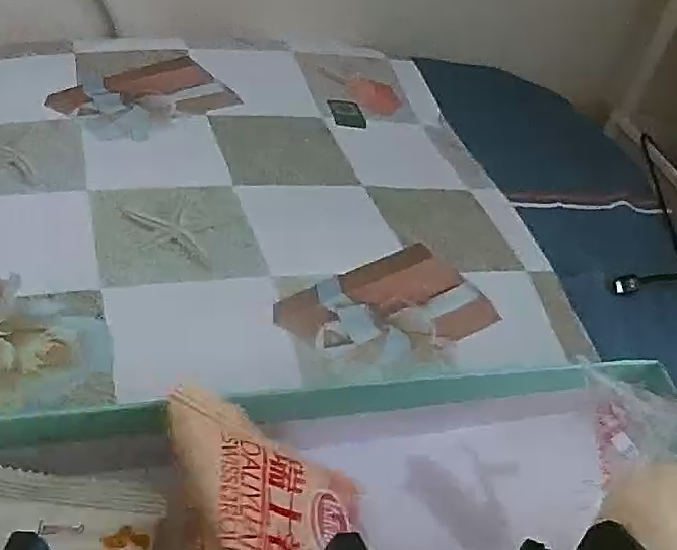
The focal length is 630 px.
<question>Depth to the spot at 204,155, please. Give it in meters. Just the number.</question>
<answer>0.300</answer>
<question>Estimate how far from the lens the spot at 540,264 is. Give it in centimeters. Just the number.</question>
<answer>31.7</answer>
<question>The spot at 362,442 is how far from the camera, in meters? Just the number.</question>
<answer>0.206</answer>
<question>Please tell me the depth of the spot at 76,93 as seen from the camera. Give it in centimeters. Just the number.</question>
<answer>31.1</answer>
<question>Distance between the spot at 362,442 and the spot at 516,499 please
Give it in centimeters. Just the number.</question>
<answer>6.3</answer>
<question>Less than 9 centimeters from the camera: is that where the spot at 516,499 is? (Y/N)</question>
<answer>N</answer>
